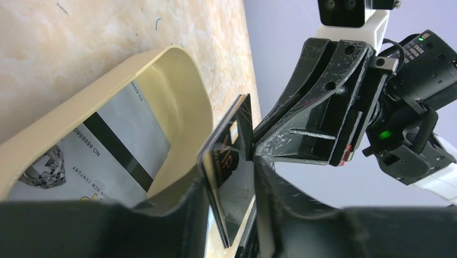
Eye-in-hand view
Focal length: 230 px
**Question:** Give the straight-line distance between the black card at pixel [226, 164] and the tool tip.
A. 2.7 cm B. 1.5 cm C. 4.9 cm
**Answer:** A

